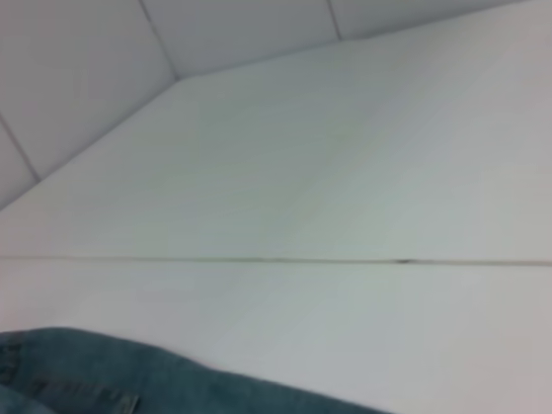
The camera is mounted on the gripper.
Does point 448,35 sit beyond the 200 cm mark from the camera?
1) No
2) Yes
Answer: 1)
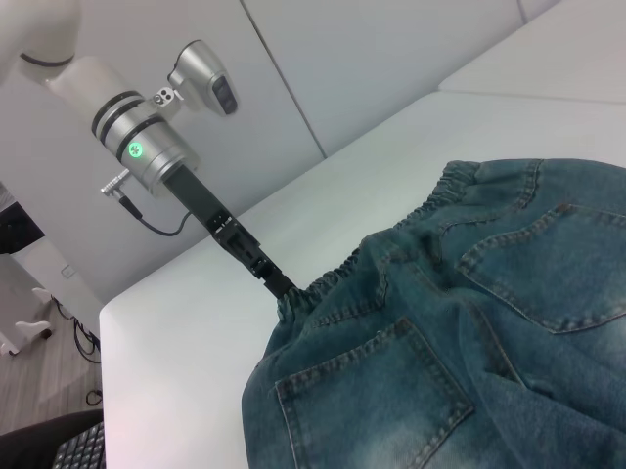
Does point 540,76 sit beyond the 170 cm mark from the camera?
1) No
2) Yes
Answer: 1)
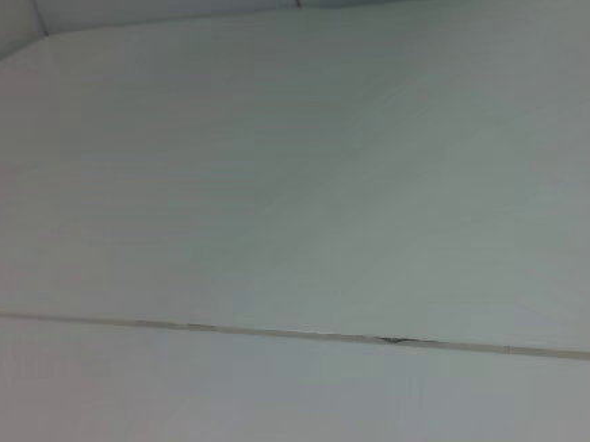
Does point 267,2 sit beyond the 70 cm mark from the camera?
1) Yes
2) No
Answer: 1)
